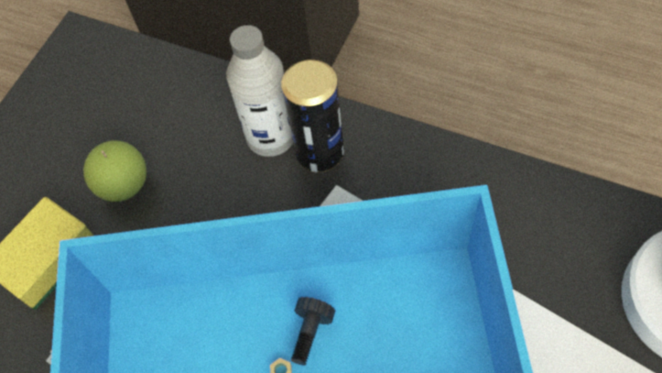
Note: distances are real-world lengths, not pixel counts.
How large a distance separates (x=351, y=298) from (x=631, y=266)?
0.868 ft

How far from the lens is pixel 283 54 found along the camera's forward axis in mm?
1891

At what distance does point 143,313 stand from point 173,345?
1.86 inches

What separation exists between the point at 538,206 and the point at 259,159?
302 millimetres

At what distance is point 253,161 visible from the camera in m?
0.81

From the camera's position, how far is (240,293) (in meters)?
0.73

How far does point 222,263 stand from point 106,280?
0.386 ft

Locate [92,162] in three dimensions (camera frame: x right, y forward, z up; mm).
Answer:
(-249, 753, 25)

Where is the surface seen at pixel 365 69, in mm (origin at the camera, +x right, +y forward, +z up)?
(96, 2030, 324)

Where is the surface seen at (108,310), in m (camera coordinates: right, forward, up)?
(-0.224, 0.725, -0.124)

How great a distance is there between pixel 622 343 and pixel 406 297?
0.20m

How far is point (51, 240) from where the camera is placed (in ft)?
2.41

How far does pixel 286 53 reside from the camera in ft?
6.18

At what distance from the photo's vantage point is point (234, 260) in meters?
0.70

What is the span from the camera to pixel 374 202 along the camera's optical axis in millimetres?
639

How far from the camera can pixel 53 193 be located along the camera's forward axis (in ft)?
2.64

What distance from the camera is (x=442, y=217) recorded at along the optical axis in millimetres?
671
